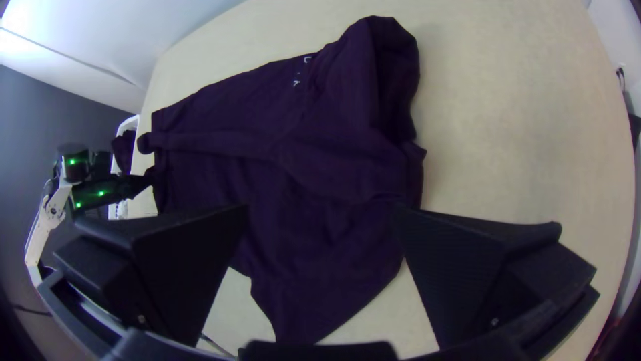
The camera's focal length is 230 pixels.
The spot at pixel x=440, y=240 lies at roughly 6.5 centimetres from the camera.
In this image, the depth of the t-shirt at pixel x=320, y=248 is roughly 23.9 centimetres.
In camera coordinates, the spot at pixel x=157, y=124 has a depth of 46.3 centimetres.
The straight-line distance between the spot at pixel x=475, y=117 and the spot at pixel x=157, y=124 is 63.0 centimetres.
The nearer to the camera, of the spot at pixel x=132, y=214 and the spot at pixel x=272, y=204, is the spot at pixel x=272, y=204.
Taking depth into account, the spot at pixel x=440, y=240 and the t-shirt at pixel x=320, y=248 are 19.4 centimetres apart.
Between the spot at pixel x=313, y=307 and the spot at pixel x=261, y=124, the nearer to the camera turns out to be the spot at pixel x=313, y=307.
